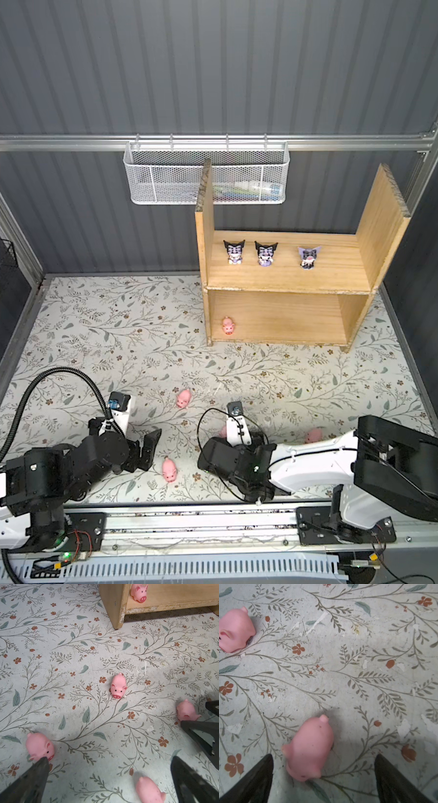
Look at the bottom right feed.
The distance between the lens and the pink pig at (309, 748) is 8.9cm.
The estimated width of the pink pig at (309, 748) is 3.7cm.
